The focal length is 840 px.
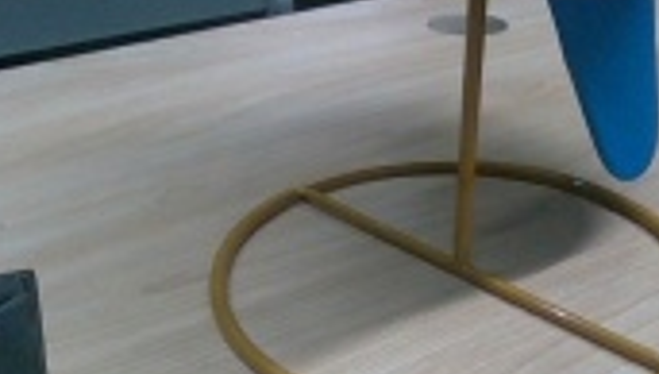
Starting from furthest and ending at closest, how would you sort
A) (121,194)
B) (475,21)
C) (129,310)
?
(121,194), (129,310), (475,21)

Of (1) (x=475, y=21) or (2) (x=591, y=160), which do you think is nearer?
(1) (x=475, y=21)

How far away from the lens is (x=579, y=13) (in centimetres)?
23.9

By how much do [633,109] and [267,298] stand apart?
0.414 ft

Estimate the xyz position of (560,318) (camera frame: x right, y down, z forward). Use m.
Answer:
(0.069, 0.039, 0.244)

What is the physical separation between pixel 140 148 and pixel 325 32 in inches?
7.29

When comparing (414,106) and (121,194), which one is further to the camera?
(414,106)

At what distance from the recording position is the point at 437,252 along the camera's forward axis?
279mm

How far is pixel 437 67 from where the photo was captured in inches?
18.11

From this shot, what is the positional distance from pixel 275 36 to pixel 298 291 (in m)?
0.274

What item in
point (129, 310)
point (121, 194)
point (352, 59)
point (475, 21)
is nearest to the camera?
point (475, 21)

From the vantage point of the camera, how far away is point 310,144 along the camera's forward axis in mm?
371

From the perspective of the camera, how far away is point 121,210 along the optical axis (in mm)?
321

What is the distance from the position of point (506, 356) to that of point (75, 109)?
0.264 meters

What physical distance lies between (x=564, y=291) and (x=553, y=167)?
9.4cm

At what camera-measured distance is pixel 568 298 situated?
25.8 cm

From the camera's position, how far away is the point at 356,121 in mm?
393

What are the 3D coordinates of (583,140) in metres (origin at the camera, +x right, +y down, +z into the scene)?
(0.112, -0.020, 0.369)

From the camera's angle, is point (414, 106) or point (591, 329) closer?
point (591, 329)

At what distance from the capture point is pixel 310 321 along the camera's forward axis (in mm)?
252

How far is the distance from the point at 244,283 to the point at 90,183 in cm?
10.3

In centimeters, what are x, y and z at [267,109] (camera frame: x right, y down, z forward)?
(-2.9, -3.6, 40.9)

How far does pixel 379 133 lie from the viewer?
0.380 meters
